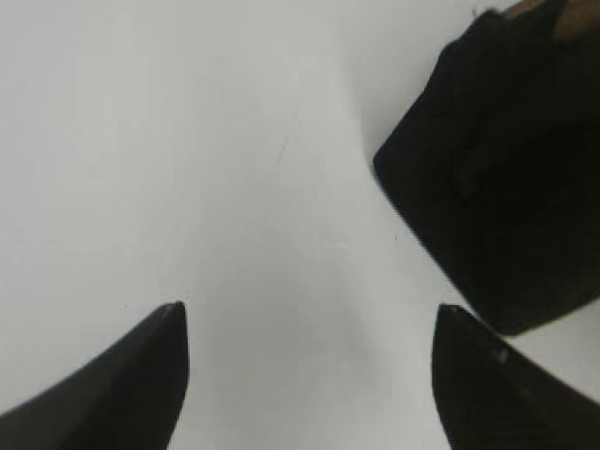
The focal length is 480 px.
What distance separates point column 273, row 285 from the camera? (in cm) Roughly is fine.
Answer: 31
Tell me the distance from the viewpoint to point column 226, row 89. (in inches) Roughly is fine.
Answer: 14
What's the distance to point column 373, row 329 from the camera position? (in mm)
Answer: 302
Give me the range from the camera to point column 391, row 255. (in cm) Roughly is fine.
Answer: 31
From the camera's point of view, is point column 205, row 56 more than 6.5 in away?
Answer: yes
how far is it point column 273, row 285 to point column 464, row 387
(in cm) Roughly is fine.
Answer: 22
